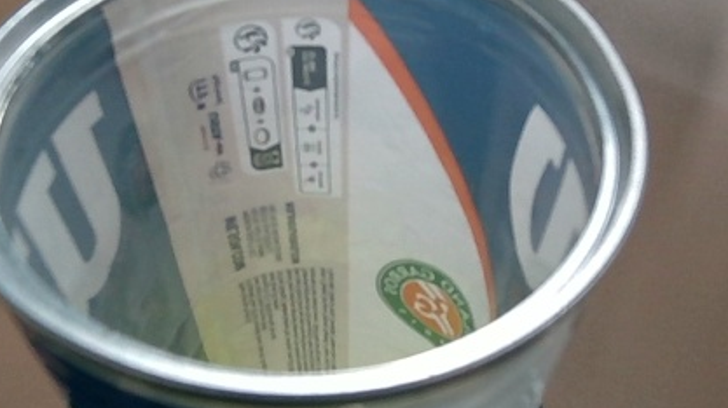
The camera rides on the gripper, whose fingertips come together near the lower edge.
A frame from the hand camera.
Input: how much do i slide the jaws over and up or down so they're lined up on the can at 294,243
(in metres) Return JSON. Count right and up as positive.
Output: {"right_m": -0.009, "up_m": 0.037}
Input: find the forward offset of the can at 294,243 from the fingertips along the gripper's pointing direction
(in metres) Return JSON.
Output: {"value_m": 0.009}
